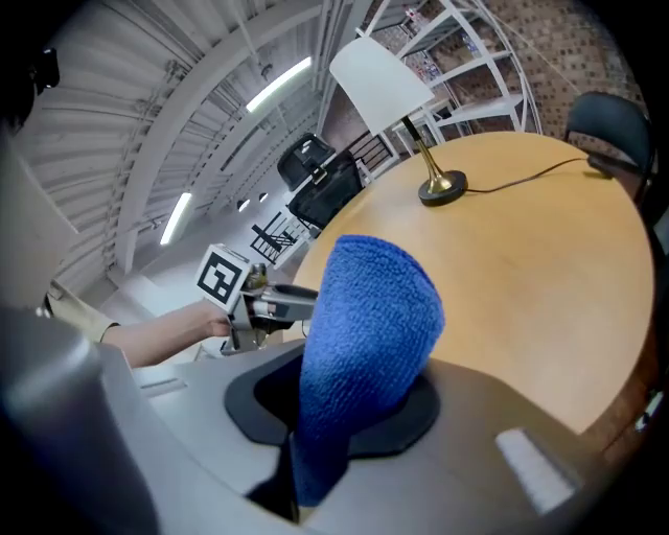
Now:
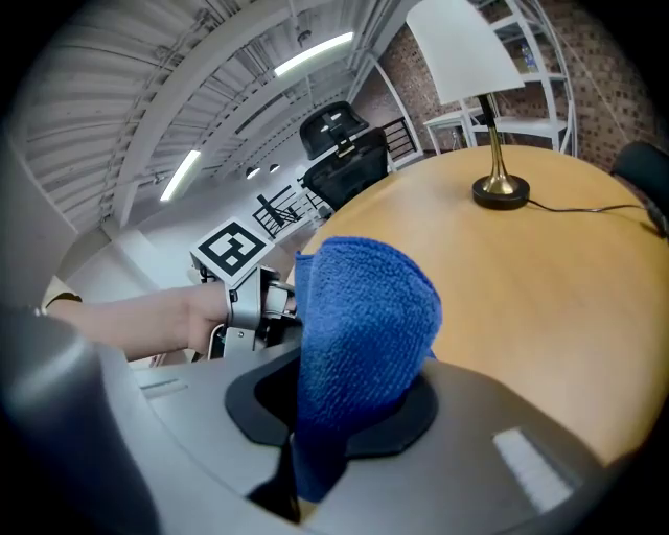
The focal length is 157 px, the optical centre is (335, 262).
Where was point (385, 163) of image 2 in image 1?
[358, 178]
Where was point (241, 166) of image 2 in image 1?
[232, 200]
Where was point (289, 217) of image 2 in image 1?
[285, 242]
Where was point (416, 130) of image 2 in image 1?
[388, 136]
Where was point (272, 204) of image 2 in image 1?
[267, 231]
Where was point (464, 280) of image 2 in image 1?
hidden
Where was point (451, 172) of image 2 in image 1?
[408, 179]
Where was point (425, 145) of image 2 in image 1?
[400, 148]
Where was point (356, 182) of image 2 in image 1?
[339, 199]
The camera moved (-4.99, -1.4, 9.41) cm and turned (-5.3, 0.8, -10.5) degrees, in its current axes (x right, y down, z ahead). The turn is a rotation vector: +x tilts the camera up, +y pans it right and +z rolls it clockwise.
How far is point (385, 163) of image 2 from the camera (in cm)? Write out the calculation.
Same point in image 1: (358, 178)
Lens distortion: too large to triangulate
Depth ≈ 82.6 cm
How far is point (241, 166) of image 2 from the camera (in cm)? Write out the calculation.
Same point in image 1: (232, 200)
Lens distortion: too large to triangulate
Depth ≈ 365.0 cm
